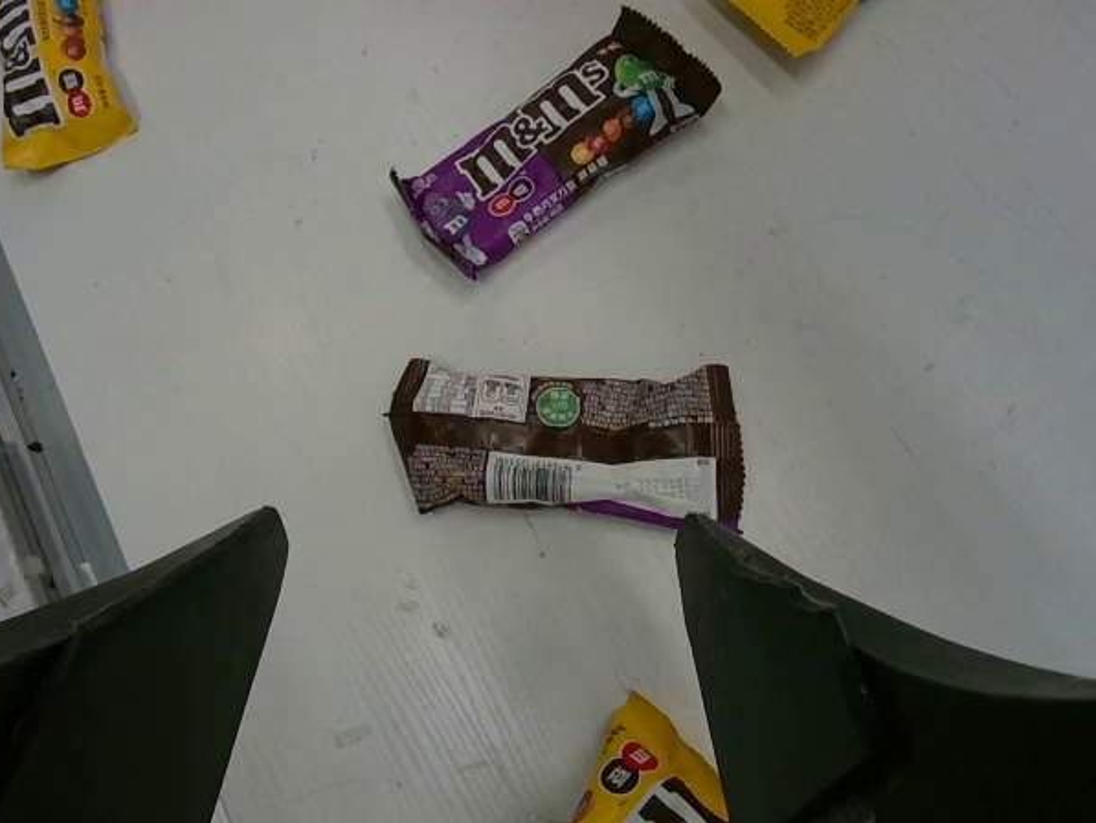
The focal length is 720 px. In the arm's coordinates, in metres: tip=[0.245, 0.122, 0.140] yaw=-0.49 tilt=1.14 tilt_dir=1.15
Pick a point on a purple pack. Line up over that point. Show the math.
Purple pack: at (555, 142)
Spot straight below the gripper: (541, 578)
Offset right in the image ≈ 0.009 m
Offset up in the image ≈ 0.169 m
Image right, in the arm's axes = (cos(yaw), sin(yaw)) = (cos(-0.49), sin(-0.49)) = (0.882, -0.471)
Image up, in the arm's axes = (-sin(yaw), cos(yaw)) = (0.471, 0.882)
Move = offset right × image right + offset up × image up = 0.009 × (0.882, -0.471) + 0.169 × (0.471, 0.882) = (0.088, 0.145) m
Target = tip + move = (0.245, 0.122) + (0.088, 0.145) = (0.333, 0.267) m
Distance to move = √(0.088² + 0.145²) = 0.170 m
Lined up to begin with (within 0.02 m)? 0.170 ≥ 0.02, so no
